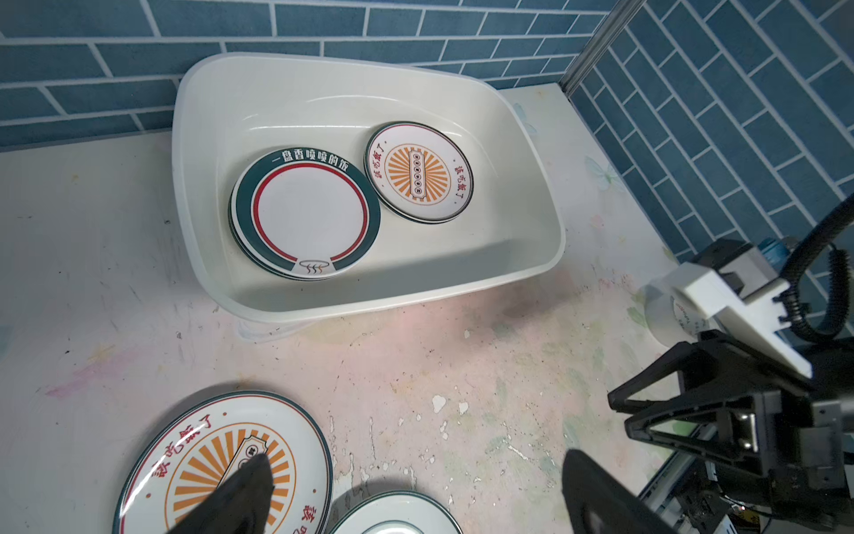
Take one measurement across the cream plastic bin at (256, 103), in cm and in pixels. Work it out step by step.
Physical size ≈ 47.0 cm
Edge pixels: (176, 199), (533, 148)
Size in pixels = sqrt((533 - 176)^2 + (199 - 148)^2) = 361 px
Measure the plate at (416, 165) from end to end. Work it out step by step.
Physical size ≈ 17.8 cm
Edge pixels: (369, 142), (468, 203)
Size in pixels = sqrt((468 - 369)^2 + (203 - 142)^2) = 116 px
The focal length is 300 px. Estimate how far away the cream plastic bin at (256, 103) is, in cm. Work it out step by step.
Depth = focal length * physical size / size in pixels = 300 * 47.0 / 361 = 39.1 cm
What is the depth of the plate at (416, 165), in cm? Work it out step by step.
Depth = focal length * physical size / size in pixels = 300 * 17.8 / 116 = 46.0 cm
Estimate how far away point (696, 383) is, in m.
0.239
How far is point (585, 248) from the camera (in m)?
0.568
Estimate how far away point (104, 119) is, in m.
0.375
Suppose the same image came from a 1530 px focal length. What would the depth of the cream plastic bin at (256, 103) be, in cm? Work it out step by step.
Depth = focal length * physical size / size in pixels = 1530 * 47.0 / 361 = 199.2 cm
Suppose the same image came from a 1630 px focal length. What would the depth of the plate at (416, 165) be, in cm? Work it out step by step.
Depth = focal length * physical size / size in pixels = 1630 * 17.8 / 116 = 250.1 cm
